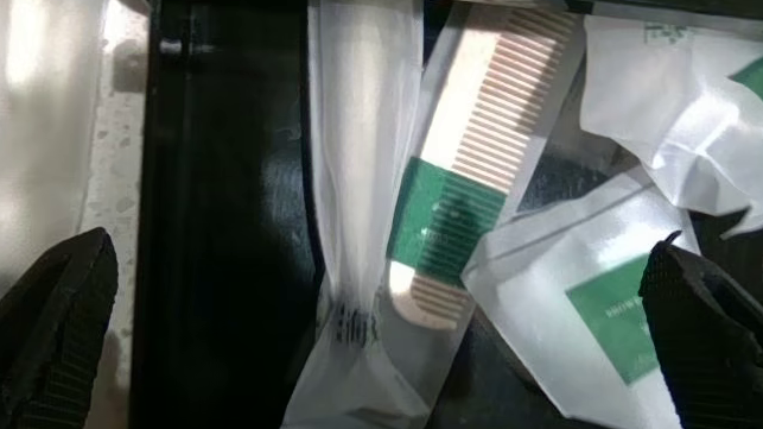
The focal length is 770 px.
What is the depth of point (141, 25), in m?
0.220
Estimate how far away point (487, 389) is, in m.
0.224
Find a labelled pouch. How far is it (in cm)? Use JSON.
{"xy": [555, 265], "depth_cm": 20.0}
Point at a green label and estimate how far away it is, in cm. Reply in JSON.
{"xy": [608, 304], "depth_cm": 19.4}
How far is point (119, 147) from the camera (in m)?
0.223
